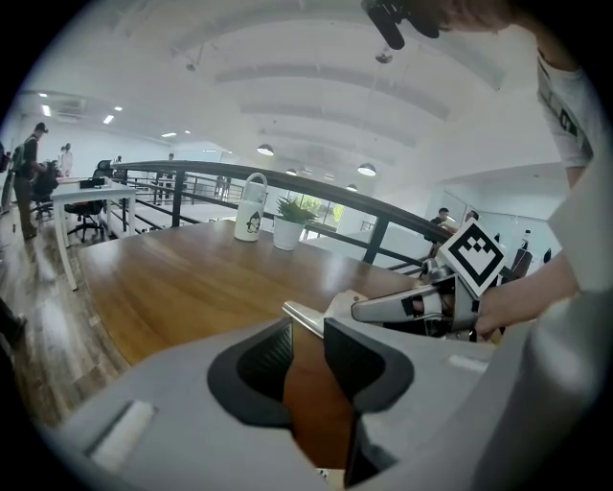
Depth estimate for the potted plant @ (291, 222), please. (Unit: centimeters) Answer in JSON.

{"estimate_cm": 43.1}

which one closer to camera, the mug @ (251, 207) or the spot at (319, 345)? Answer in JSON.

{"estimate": "spot at (319, 345)"}

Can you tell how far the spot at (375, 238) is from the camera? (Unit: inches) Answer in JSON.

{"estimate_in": 27.6}

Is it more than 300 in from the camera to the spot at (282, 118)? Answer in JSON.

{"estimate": false}

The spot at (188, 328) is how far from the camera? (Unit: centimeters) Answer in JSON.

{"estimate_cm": 12.6}

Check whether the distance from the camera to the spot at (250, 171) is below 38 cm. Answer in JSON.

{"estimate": false}

